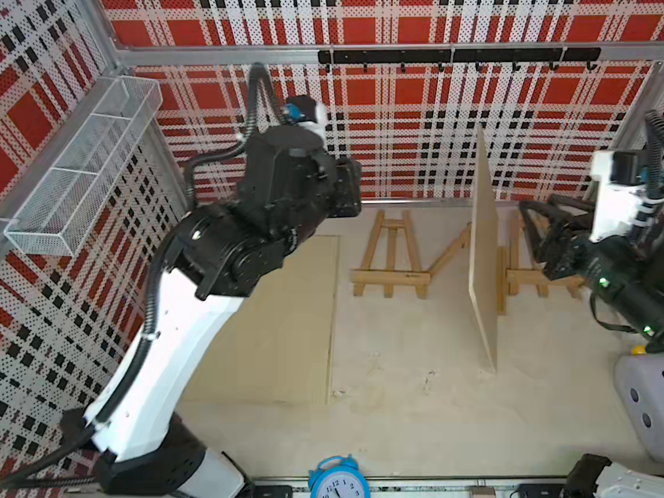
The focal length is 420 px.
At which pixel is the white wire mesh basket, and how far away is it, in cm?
(67, 203), 71.9 cm
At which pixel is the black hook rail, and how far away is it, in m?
(478, 56), 0.902 m
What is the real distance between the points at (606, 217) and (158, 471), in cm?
50.8
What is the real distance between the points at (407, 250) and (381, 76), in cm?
44.0
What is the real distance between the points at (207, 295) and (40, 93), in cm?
63.5
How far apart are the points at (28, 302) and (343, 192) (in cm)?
58.8
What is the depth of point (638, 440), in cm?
82.7
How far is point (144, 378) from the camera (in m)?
0.381
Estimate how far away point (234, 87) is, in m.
0.988
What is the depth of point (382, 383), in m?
0.901
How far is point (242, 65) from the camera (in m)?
0.952
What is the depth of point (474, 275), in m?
0.676
